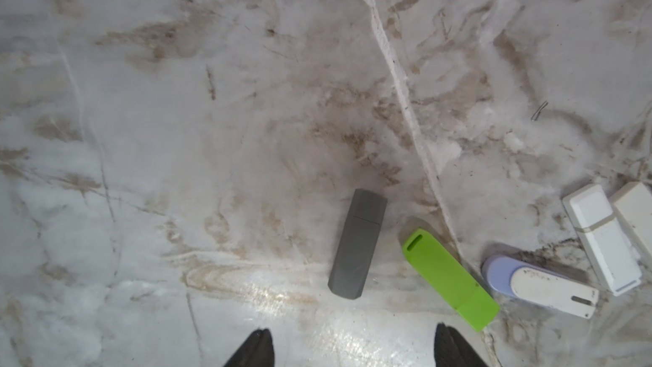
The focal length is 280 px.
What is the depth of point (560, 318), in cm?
15.4
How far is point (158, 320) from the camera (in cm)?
15.7
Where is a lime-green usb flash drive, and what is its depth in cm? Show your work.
Position in the image: (428, 257)
Opposite edges: (409, 236), (490, 321)
Size in the image = sqrt((490 - 409)^2 + (321 - 236)^2) = 117 px
Physical size: about 5.8 cm
Depth = focal length * physical size / size in the image = 280 * 5.8 / 117 = 13.9 cm
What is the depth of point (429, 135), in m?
0.15
